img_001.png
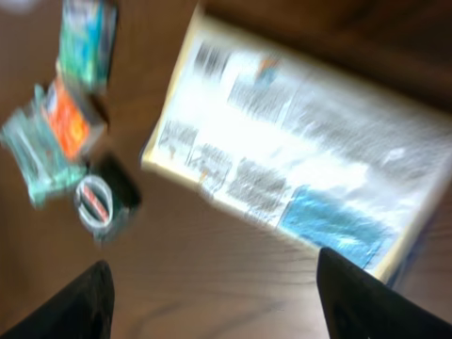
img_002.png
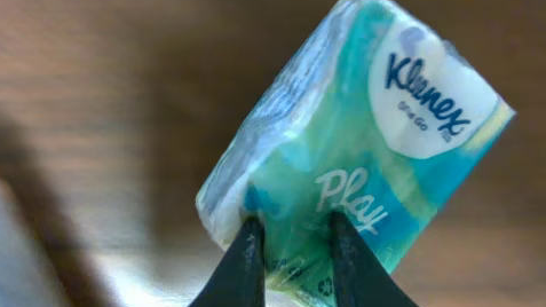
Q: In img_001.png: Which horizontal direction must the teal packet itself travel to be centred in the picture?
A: right
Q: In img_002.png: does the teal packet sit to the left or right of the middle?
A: right
